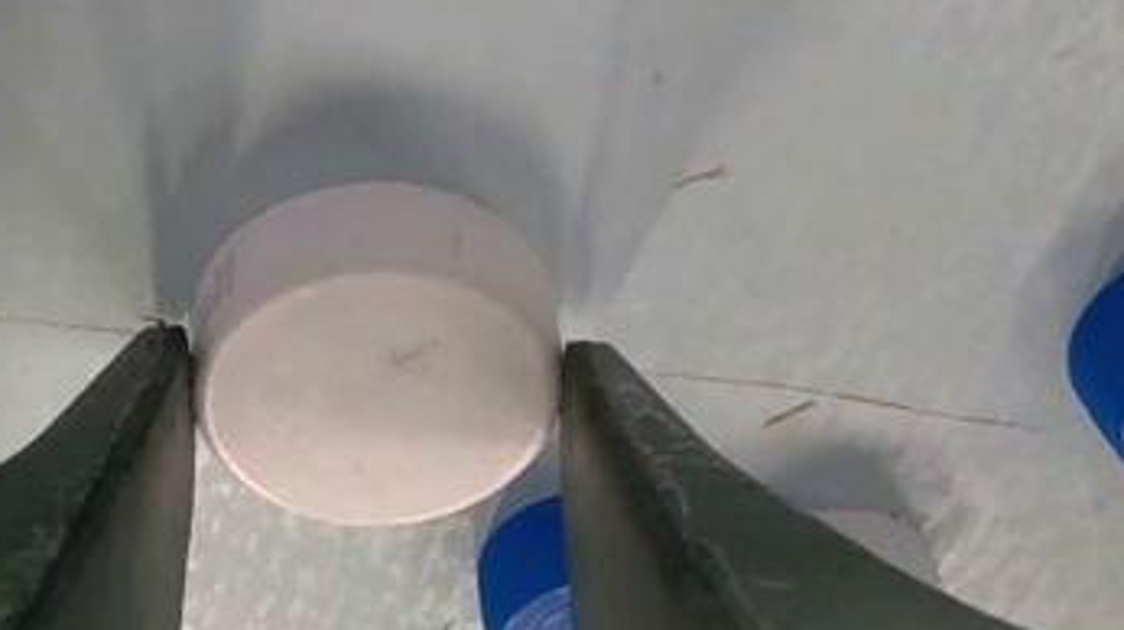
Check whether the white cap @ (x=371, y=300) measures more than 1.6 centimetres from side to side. yes
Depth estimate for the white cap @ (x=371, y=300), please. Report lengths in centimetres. 13.9 centimetres
